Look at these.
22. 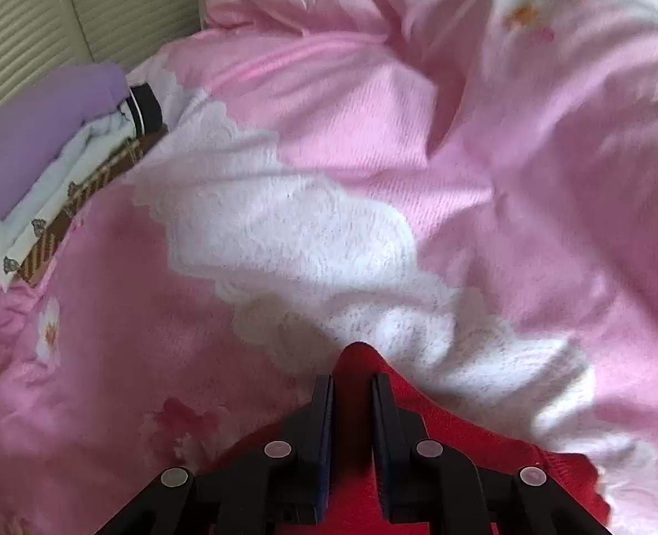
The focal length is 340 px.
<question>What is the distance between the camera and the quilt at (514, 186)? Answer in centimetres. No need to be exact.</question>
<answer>about 21 cm</answer>
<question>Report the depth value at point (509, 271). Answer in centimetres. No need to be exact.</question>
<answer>about 18 cm</answer>
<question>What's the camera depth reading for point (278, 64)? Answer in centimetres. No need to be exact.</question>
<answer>about 31 cm</answer>
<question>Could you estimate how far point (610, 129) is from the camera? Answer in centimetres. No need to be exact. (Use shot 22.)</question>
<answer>about 14 cm</answer>
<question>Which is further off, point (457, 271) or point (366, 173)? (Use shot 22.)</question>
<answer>point (366, 173)</answer>
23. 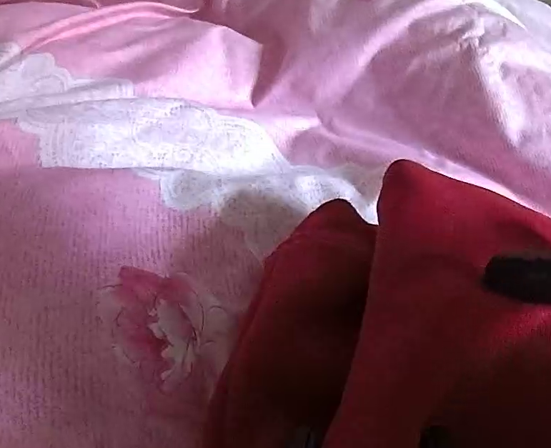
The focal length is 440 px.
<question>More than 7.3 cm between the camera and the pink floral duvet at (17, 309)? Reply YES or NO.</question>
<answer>YES</answer>
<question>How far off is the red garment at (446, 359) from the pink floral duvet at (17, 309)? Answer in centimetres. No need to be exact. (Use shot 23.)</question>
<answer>about 16 cm</answer>
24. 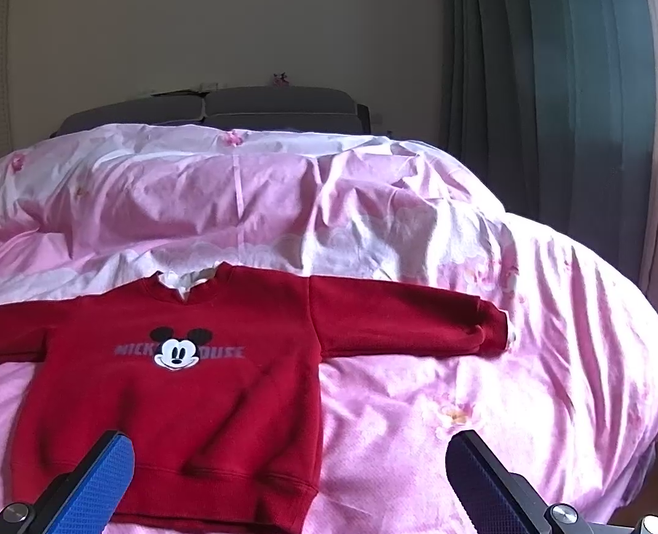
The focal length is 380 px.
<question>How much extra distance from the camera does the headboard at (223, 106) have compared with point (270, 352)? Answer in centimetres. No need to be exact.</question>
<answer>about 152 cm</answer>
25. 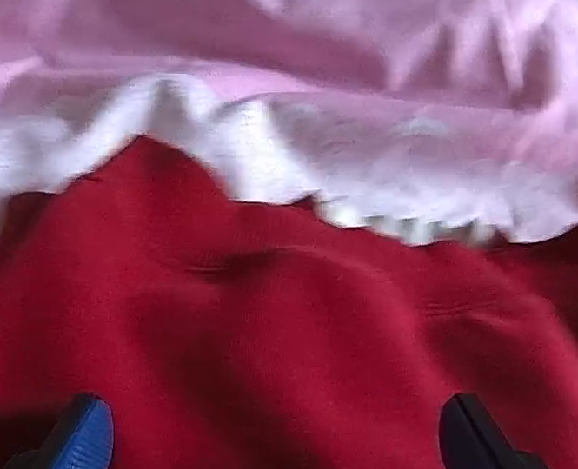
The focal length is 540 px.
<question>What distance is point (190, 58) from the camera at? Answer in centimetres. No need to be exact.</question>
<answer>about 34 cm</answer>
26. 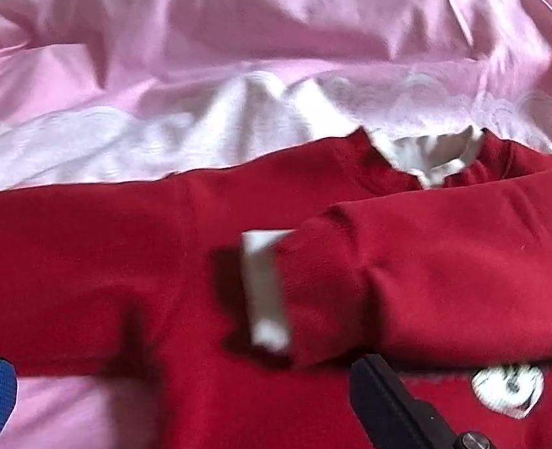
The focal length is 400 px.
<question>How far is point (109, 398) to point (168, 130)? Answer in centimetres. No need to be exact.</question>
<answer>about 22 cm</answer>
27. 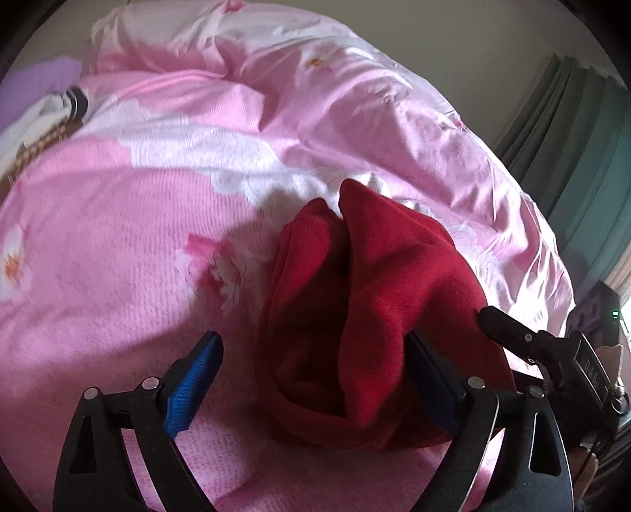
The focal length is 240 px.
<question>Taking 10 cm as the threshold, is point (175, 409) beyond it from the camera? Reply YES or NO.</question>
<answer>NO</answer>
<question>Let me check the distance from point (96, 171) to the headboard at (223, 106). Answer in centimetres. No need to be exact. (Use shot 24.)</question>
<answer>about 149 cm</answer>
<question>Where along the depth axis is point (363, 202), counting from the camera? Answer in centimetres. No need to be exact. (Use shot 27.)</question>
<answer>about 16 cm</answer>
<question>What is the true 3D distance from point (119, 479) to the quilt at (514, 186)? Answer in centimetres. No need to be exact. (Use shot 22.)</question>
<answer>about 33 cm</answer>
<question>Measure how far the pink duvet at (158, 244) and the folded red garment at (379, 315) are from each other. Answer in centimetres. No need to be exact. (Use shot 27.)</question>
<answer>about 13 cm</answer>
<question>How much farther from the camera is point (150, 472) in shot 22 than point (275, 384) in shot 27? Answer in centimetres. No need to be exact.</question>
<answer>6 cm</answer>
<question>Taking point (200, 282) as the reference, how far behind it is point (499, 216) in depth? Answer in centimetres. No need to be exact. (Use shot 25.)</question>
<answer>about 15 cm</answer>
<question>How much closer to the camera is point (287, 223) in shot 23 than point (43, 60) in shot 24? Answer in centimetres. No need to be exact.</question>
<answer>144 cm</answer>
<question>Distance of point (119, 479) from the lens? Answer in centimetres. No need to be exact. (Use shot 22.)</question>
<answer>about 15 cm</answer>
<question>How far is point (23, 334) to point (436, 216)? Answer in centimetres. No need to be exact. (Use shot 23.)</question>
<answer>about 17 cm</answer>
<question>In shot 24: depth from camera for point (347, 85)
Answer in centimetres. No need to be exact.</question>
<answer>about 232 cm</answer>
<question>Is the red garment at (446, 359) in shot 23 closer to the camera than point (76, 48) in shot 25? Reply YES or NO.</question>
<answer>YES</answer>
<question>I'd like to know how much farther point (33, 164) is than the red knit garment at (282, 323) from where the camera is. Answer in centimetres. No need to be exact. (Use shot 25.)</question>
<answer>about 8 cm</answer>
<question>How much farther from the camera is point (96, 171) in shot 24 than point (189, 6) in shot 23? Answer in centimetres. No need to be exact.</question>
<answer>24 cm</answer>
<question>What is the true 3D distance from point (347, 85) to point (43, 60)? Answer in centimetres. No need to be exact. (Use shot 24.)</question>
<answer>about 205 cm</answer>
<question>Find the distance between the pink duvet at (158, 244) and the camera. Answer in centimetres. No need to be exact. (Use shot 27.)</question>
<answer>about 12 cm</answer>
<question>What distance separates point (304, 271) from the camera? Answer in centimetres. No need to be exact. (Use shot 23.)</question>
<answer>about 16 cm</answer>
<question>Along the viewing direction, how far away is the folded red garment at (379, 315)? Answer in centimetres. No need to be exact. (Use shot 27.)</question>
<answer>about 10 cm</answer>
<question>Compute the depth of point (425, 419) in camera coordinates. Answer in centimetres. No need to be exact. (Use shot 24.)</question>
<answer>about 38 cm</answer>
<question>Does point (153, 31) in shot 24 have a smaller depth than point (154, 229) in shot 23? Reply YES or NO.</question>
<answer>NO</answer>
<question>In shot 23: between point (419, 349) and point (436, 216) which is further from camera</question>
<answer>point (436, 216)</answer>
